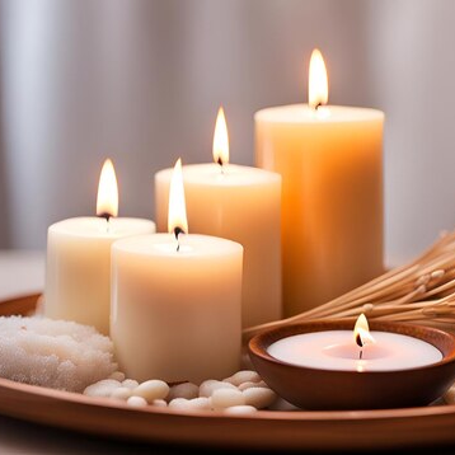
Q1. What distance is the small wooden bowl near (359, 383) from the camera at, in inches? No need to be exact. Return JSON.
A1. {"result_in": 35}

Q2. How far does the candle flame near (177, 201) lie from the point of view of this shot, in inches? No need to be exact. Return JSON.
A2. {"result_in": 38}

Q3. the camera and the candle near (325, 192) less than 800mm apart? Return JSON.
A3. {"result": false}

